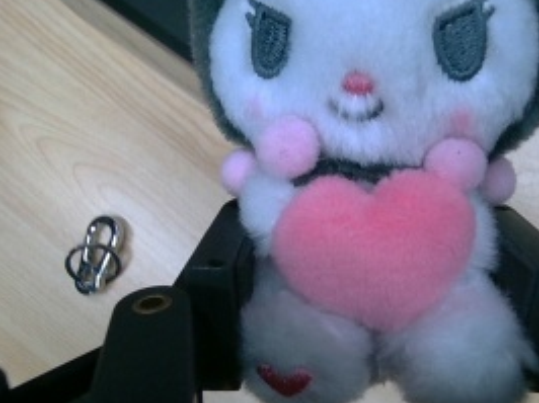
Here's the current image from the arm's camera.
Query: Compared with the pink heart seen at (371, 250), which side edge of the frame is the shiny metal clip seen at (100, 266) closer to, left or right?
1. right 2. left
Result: 2
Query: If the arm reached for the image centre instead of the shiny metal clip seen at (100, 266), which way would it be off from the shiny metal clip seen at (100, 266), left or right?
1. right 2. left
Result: 1
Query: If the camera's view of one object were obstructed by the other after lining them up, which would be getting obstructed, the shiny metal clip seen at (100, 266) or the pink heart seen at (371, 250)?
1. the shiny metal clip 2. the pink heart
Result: 1
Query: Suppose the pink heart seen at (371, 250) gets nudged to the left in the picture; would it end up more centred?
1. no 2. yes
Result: 2
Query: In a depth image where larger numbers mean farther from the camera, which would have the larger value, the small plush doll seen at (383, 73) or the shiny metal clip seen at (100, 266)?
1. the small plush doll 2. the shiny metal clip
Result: 2
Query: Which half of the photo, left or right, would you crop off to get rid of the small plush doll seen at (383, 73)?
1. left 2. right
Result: 2
